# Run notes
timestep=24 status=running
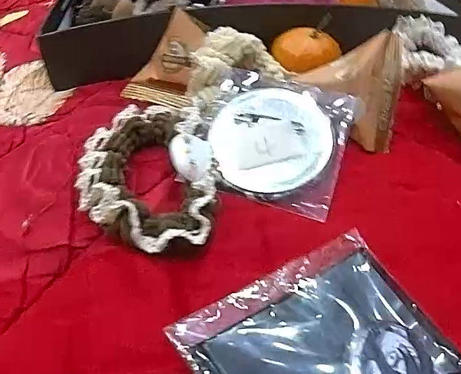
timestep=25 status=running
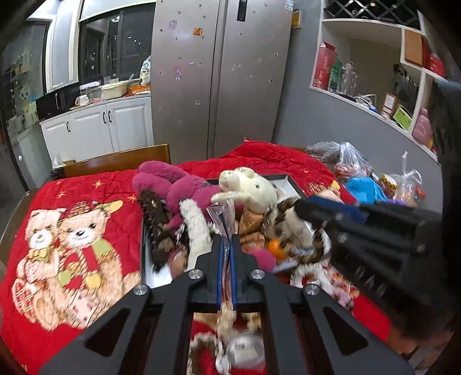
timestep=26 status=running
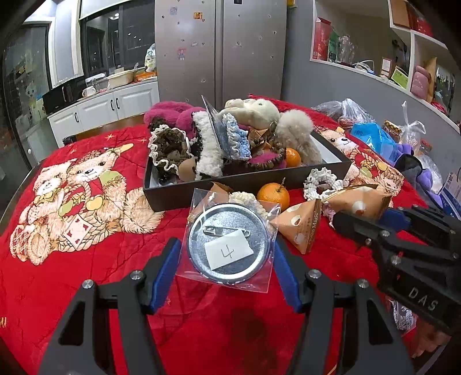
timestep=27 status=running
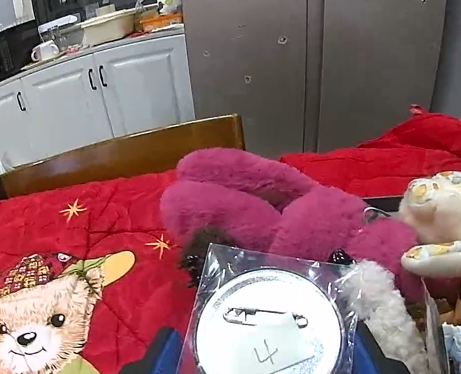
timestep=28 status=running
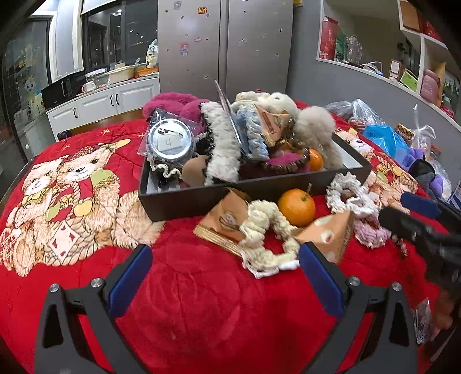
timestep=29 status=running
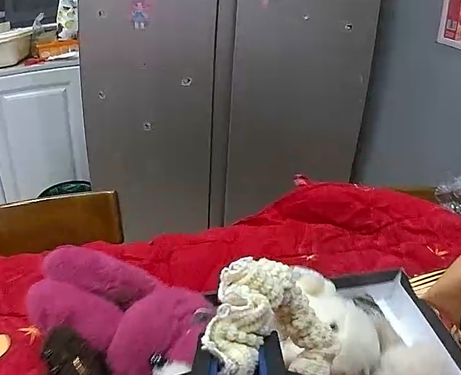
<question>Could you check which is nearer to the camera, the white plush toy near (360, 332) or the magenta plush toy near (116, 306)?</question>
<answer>white plush toy</answer>
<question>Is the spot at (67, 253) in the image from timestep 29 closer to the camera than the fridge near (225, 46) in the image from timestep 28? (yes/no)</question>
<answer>Yes.</answer>
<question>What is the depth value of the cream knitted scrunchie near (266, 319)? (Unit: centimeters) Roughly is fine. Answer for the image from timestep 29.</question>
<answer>11</answer>
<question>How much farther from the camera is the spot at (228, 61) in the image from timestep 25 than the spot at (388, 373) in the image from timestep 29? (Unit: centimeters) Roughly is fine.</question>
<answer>68</answer>
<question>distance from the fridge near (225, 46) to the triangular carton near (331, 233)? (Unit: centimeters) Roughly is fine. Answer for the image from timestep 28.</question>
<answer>120</answer>
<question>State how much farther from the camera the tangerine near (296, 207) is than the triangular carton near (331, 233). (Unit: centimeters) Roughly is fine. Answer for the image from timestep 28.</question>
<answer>3</answer>
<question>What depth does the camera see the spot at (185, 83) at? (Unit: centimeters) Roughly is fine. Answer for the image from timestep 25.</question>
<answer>92</answer>
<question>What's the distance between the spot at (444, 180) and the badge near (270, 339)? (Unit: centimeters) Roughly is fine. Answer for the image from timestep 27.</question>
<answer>17</answer>
